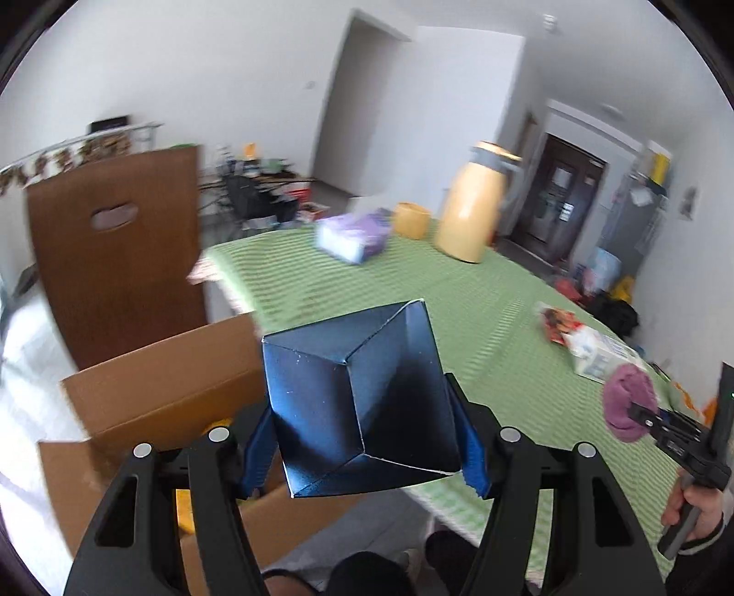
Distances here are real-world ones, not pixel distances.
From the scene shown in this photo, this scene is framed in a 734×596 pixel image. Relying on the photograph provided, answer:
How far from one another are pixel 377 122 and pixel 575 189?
3.360 meters

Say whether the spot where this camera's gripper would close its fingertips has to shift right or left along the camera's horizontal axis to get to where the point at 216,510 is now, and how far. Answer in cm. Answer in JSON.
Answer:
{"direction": "left", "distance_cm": 3.2}

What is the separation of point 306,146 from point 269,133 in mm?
466

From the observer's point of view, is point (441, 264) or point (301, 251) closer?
point (301, 251)

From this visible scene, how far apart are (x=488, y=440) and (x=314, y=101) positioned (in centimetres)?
296.4

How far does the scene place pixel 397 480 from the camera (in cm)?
7.7

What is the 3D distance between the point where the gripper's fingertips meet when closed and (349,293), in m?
0.309

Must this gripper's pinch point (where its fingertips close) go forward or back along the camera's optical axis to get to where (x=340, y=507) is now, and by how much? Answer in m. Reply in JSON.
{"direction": "forward", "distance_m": 0.154}

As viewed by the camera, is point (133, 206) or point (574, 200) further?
point (574, 200)

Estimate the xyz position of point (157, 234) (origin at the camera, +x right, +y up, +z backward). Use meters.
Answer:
(-0.396, 0.141, -0.422)

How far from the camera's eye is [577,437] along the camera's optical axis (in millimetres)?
282

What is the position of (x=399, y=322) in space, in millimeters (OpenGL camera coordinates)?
(12, -5, -98)

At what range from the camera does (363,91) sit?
9.827 feet

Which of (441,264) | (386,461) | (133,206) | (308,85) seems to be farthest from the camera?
(308,85)

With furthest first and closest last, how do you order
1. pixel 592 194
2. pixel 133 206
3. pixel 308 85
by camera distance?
1. pixel 592 194
2. pixel 308 85
3. pixel 133 206

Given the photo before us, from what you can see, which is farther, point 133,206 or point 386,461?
point 133,206

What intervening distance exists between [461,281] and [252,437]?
568mm

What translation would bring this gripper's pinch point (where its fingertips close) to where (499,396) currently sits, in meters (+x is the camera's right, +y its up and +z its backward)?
(0.177, -0.080, -0.194)

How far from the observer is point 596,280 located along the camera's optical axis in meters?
2.034

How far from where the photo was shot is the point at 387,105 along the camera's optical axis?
9.460 feet

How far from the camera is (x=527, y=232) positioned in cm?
421.6

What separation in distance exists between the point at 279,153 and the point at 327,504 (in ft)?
8.953

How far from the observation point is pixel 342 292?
42.8 centimetres

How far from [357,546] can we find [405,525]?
183 millimetres

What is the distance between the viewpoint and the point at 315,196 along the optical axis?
3.393m

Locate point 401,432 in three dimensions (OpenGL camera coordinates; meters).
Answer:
(0.012, -0.038, -0.081)

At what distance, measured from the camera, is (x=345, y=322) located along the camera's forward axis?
0.329 feet
